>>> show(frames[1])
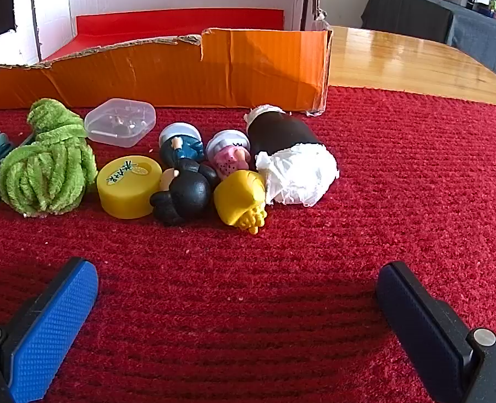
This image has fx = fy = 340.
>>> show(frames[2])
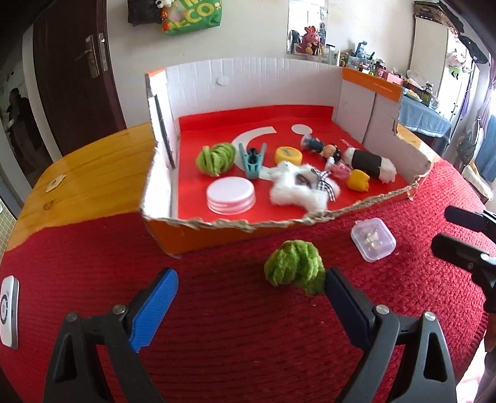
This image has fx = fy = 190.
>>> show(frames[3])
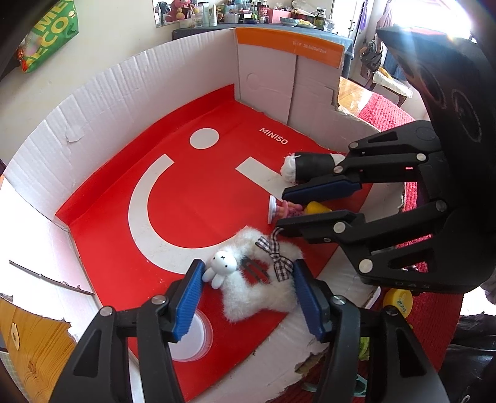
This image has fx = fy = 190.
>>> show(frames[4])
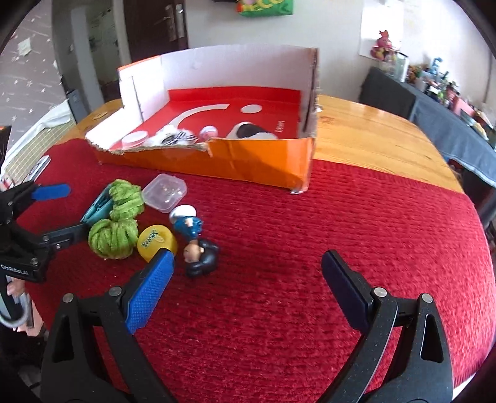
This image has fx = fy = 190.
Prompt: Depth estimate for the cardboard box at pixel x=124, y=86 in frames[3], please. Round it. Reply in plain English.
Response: It's about 10 centimetres away.

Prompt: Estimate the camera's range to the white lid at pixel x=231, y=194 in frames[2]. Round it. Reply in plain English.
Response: About 13 centimetres from the camera.

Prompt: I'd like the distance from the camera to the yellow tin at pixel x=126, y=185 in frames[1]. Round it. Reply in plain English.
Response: Its depth is about 11 centimetres.

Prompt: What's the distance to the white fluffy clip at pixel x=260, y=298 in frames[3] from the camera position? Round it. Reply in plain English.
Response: 9 centimetres, roughly.

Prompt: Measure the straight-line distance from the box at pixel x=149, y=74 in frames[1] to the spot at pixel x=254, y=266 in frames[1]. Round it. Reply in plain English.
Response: It comes to 11 centimetres.

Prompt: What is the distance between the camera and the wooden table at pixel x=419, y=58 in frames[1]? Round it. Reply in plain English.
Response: I'd estimate 31 centimetres.

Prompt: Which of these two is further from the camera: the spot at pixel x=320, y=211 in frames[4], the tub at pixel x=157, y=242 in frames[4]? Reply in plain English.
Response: The spot at pixel x=320, y=211 in frames[4] is further away.

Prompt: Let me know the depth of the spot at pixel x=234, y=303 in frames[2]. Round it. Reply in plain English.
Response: About 10 centimetres.

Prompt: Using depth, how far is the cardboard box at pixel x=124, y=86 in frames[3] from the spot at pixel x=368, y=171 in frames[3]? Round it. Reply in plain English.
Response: My estimate is 18 centimetres.

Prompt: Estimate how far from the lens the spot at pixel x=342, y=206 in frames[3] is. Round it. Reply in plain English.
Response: 13 centimetres, roughly.

